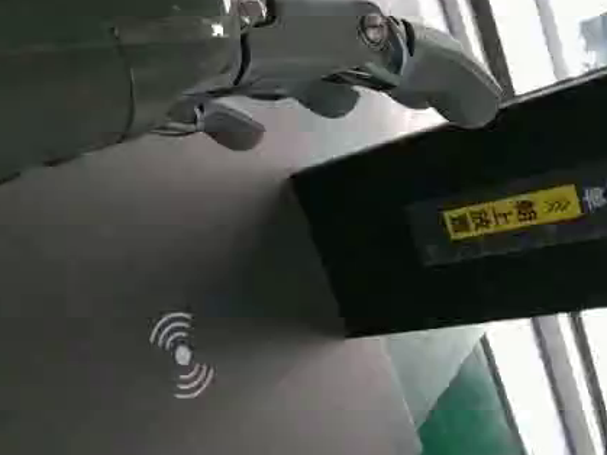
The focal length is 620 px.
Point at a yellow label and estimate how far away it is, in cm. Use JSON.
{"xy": [543, 206], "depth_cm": 39.6}
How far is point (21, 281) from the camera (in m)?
0.301
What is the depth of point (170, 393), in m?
0.363
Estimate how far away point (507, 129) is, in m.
0.392
